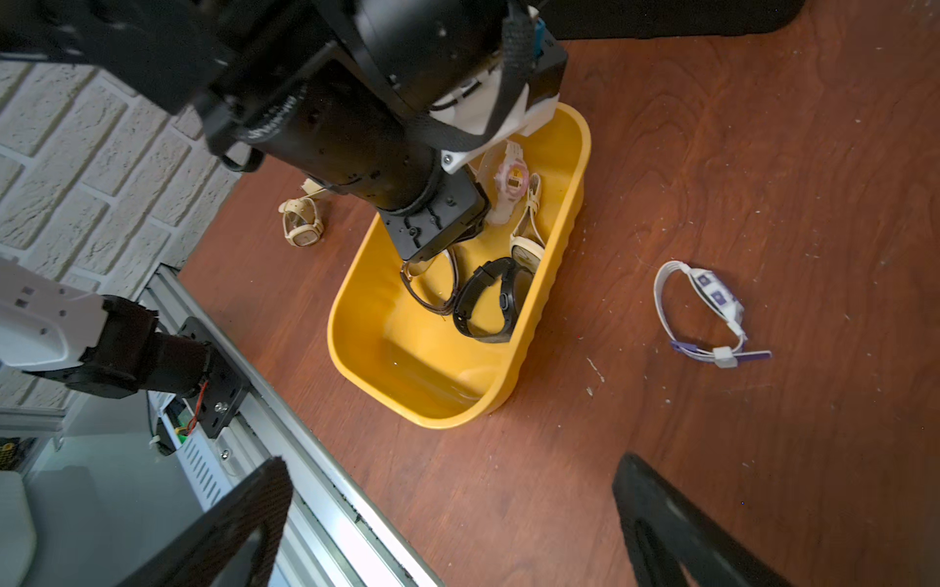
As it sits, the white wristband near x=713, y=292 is 2.8 cm tall.
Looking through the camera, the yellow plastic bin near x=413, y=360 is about 29.9 cm away.
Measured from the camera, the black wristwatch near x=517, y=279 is 26.0 cm away.
